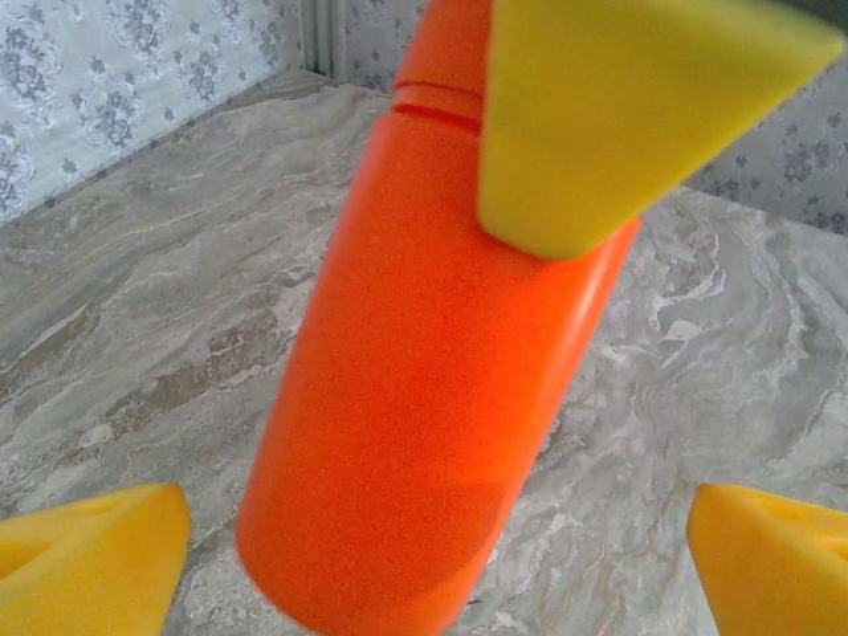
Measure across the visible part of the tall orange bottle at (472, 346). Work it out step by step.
Physical size ≈ 4.8 cm
Endpoints: (318, 280), (566, 387)
Size in pixels = √((566 - 318)² + (387 - 280)²) = 270 px
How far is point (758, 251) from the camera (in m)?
0.486
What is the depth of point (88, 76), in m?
0.424
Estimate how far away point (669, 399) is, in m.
0.353
